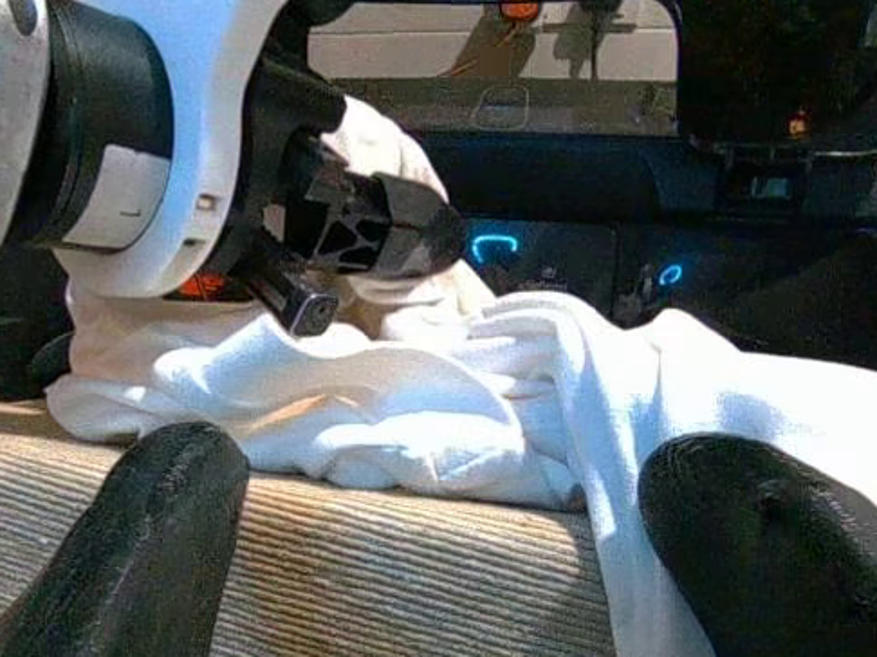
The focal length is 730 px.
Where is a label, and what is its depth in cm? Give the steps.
Position in the image: (134, 177)
Endpoints: (94, 190), (152, 216)
Apparent size = sqrt((152 - 94)^2 + (216 - 190)^2) = 64 px
Real size: about 1.2 cm
Depth = focal length * real size / apparent size = 730 * 1.2 / 64 = 13.7 cm
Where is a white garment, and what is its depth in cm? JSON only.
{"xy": [515, 399], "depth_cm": 12.5}
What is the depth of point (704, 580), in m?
0.089
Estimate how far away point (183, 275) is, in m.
0.149
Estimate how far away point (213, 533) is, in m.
0.091
